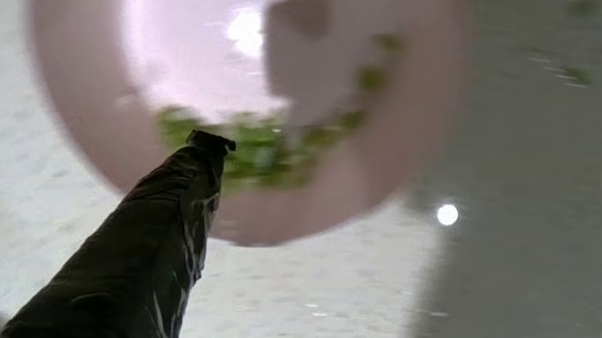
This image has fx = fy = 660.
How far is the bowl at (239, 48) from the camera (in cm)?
20.8
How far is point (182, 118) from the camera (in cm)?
22.9
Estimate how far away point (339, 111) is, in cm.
23.2
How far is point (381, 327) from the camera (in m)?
0.28
